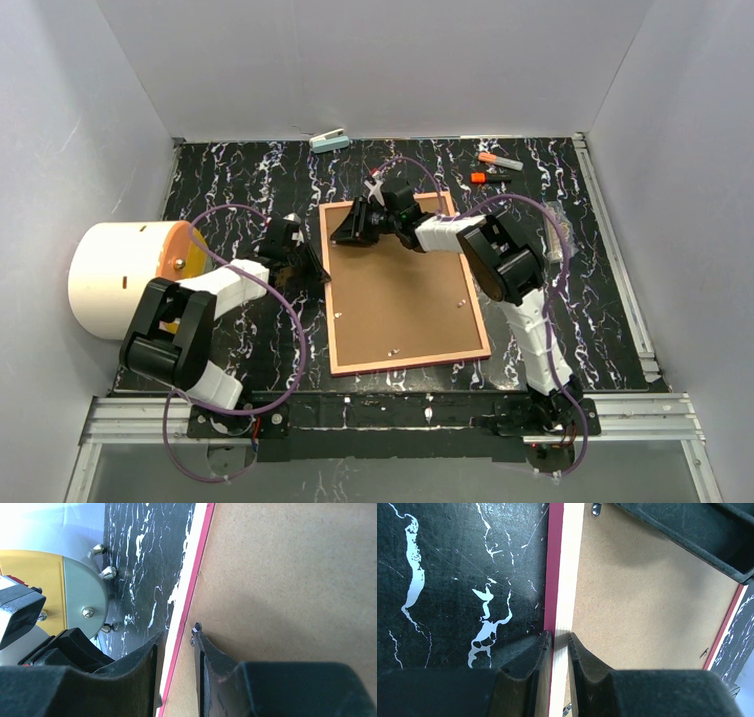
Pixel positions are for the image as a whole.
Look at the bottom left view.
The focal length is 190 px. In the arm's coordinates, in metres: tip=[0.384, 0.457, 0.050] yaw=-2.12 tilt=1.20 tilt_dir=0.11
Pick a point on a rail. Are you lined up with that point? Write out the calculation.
Rail: pixel (192, 574)
Going straight down, the gripper lands at: (198, 632)
Gap right in the image ≈ -0.004 m
Gap up in the image ≈ 0.048 m
Image right, in the arm's axes = (cos(yaw), sin(yaw)) = (cos(-2.12), sin(-2.12)) = (-0.522, -0.853)
Image up, in the arm's axes = (-sin(yaw), cos(yaw)) = (0.853, -0.522)
Move = gap right × image right + gap up × image up = -0.004 × (-0.522, -0.853) + 0.048 × (0.853, -0.522) = (0.043, -0.022) m
New position = tip + move = (0.384, 0.457) + (0.043, -0.022) = (0.427, 0.435) m
Length of the move = √(0.043² + (-0.022)²) = 0.048 m
Lined up (within 0.02 m)? 0.048 ≥ 0.02, so no
